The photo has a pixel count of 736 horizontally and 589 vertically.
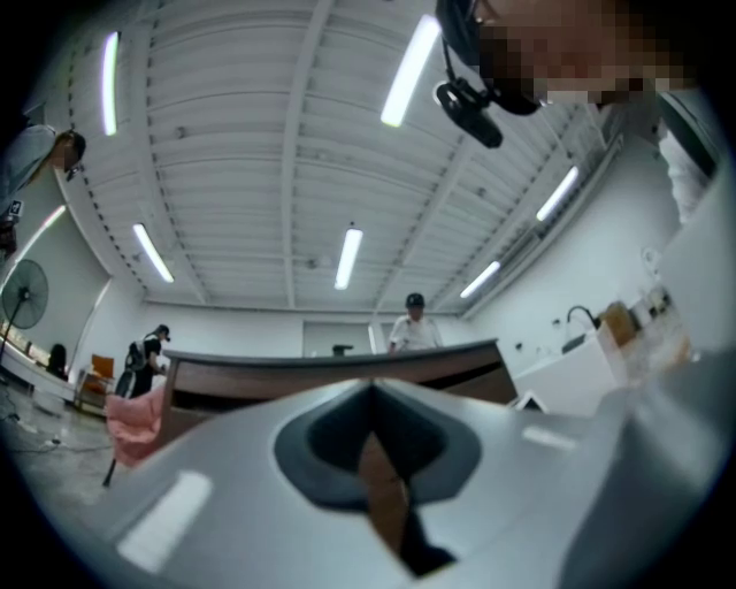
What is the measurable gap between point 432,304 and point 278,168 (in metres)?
4.39

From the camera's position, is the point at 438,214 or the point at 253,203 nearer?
the point at 253,203

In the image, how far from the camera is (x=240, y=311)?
3.15 meters

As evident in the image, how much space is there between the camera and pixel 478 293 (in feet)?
14.46

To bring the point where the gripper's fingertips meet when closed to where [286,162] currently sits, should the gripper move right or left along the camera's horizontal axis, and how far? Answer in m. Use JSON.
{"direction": "left", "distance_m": 0.825}

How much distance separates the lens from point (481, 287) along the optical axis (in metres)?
4.19

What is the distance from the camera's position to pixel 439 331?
4.40 m

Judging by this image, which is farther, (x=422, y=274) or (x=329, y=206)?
(x=422, y=274)

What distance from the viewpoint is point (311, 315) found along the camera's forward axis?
3678 millimetres

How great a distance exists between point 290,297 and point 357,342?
1710 millimetres

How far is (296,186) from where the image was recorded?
1.77 m

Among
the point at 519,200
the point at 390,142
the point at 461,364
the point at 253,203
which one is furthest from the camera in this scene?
the point at 519,200

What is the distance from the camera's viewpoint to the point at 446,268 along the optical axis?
3503mm

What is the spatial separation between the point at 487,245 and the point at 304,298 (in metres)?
3.93

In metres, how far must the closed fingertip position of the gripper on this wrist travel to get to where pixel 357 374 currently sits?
0.20

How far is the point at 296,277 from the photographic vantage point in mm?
3021

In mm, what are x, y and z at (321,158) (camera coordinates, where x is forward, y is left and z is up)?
(1543, 510, 1490)

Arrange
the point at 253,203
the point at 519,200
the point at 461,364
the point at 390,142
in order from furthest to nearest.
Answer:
the point at 519,200, the point at 253,203, the point at 390,142, the point at 461,364

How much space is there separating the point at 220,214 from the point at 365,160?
199.6 cm

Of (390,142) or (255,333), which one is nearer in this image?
(390,142)

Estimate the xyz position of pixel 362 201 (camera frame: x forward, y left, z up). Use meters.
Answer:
(2.099, 0.076, 1.232)

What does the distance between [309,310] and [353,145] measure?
9.959 ft

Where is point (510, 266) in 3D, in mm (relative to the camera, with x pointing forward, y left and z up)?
(3366, -3324, 689)

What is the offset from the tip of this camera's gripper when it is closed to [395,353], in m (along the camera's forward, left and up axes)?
(0.221, -0.044, -0.063)

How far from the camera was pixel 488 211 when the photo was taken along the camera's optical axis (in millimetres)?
2405

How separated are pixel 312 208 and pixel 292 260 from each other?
0.99m

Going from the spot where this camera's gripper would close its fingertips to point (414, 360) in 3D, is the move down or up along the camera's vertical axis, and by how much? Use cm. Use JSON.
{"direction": "down", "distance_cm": 8.2}
